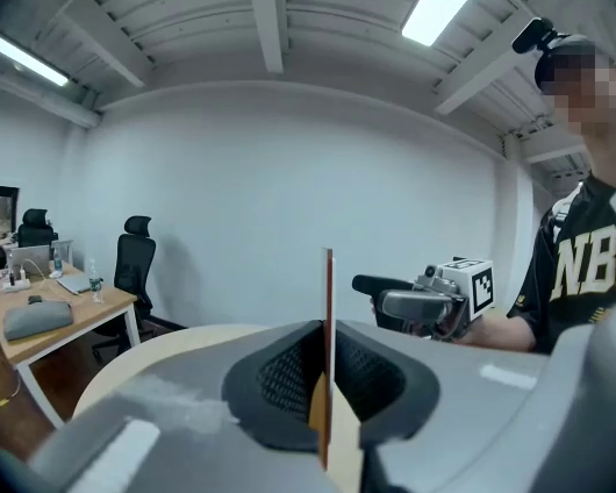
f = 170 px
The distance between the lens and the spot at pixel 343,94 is 125 cm.
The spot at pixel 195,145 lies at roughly 136 cm from the camera.
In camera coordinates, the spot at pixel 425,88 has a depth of 119 cm.
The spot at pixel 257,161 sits 140 cm from the camera.
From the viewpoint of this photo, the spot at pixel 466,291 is 17 cm away.
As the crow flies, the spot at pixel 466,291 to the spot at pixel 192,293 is 196 cm.
